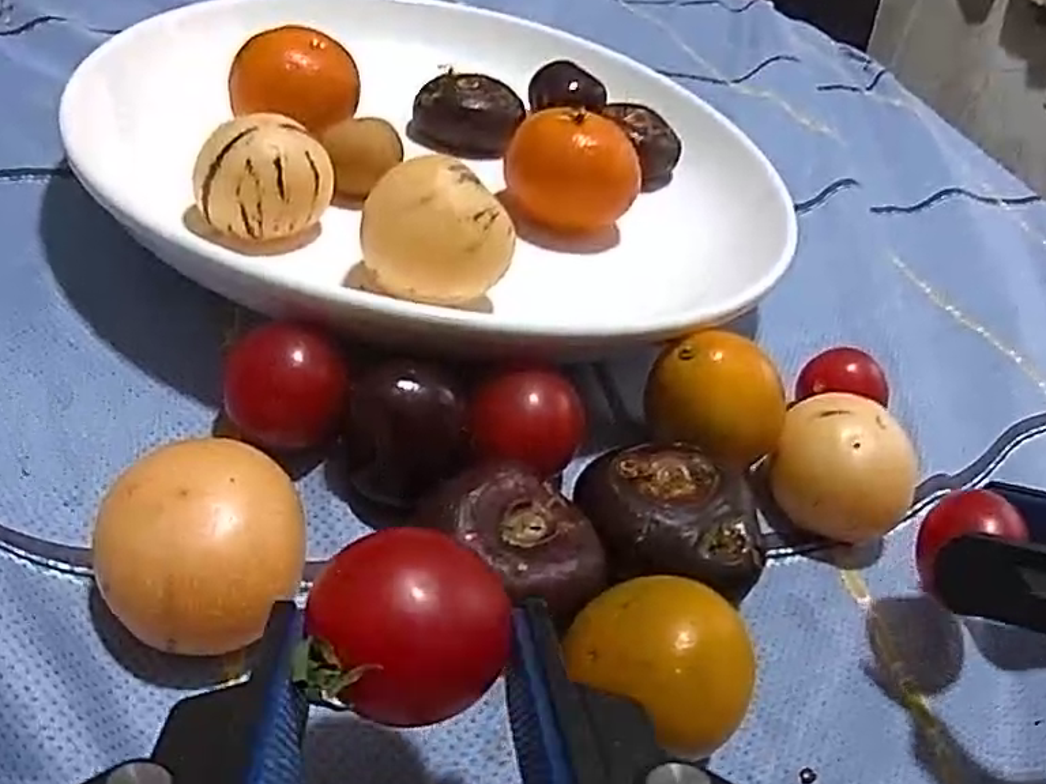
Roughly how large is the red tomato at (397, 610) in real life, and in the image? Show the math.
True size ≈ 2.8 cm
Endpoints: (347, 547), (472, 706)
Apparent size = √((472 - 347)² + (706 - 547)²) = 202 px
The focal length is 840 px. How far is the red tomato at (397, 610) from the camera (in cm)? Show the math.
Distance = focal length · true size / apparent size = 840 · 2.8 / 202 = 11.6 cm
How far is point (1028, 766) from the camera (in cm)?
15.2
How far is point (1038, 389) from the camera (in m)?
0.264
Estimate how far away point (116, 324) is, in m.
0.223
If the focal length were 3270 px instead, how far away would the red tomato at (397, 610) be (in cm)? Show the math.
Distance = focal length · true size / apparent size = 3270 · 2.8 / 202 = 45.3 cm
